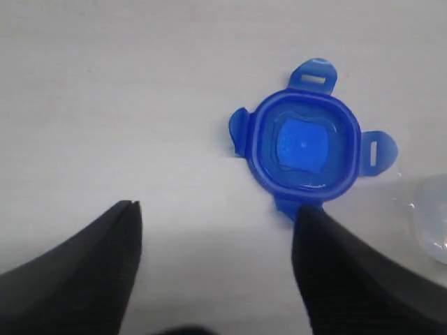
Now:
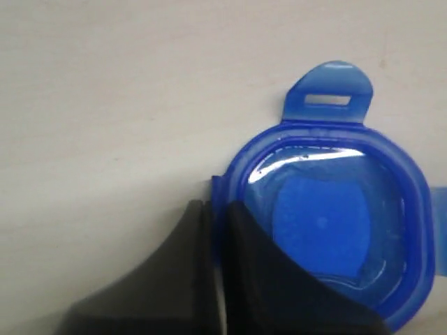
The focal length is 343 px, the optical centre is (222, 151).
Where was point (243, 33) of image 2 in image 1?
[274, 38]
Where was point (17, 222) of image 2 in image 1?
[136, 110]
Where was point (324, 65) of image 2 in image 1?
[314, 60]
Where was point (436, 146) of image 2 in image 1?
[367, 120]
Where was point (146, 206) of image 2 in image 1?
[206, 117]
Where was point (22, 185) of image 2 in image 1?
[141, 92]
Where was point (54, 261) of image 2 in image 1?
[152, 134]
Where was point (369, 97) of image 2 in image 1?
[335, 80]
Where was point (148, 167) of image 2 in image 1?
[210, 97]
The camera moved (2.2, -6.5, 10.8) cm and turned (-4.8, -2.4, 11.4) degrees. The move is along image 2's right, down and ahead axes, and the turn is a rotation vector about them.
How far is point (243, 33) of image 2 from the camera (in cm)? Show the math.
Same point in image 1: (274, 38)
Lens distortion: small
Corrected for the turn = (274, 38) rotated by (4.8, 2.4, -11.4) degrees = (263, -5)
Shift in y = -5 - 33 = -38 px
Pixels from centre = -5 - 151 = -156 px
Depth = (focal length * move down - pixels from centre * move ahead) / shift = (343 * (-6.5) - (-156) * 10.8) / (-38) = (-2229.5 - (-1684.8)) / (-38) = -544.7 / (-38) = 14.3 cm
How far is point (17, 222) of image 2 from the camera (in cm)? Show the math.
Same point in image 1: (136, 110)
Lens distortion: small
Corrected for the turn = (136, 110) rotated by (4.8, 2.4, -11.4) degrees = (141, 98)
Shift in x = 141 - 17 = 124 px
Pixels from centre = 141 - 222 = -81 px
Depth = (focal length * move right - pixels from centre * move ahead) / shift = (343 * 2.2 - (-81) * 10.8) / 124 = (754.6 - (-874.8)) / 124 = 1629.4 / 124 = 13.1 cm
